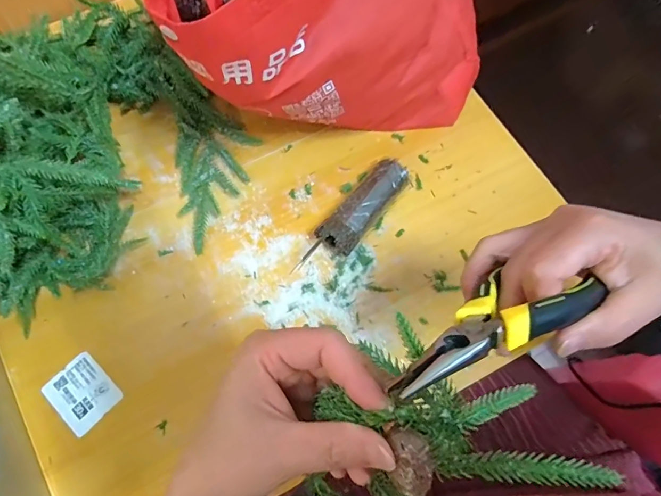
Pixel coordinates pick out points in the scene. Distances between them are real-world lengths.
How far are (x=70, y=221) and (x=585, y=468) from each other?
42.9cm

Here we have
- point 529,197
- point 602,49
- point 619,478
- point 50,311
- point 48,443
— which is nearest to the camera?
point 619,478

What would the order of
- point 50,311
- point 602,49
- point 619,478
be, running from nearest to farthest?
point 619,478, point 50,311, point 602,49

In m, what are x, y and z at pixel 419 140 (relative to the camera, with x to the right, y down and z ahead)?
(0.095, -0.115, 0.467)

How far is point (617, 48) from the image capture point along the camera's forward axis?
58.4 cm

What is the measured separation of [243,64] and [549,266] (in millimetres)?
234

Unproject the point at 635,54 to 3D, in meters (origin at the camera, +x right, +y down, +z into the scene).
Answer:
(0.384, -0.243, 0.567)

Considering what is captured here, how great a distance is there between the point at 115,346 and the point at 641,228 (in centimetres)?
39.8

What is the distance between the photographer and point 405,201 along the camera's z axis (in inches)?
17.26

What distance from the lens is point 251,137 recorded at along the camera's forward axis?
466mm

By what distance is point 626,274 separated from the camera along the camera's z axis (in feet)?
0.72

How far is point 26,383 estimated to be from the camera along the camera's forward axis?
357mm

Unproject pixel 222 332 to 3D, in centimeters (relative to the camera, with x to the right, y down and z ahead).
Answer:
(-9.9, 7.8, 37.8)

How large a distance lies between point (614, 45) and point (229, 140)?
1.694 feet

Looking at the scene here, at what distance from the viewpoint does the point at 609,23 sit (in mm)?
575

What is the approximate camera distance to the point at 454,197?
440 millimetres

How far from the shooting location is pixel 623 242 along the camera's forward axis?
0.22 m

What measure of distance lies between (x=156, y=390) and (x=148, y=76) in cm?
31.9

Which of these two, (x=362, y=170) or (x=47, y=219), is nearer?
(x=47, y=219)

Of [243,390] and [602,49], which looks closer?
[243,390]

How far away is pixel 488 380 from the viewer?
1.407ft

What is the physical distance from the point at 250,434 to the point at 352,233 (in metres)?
0.24
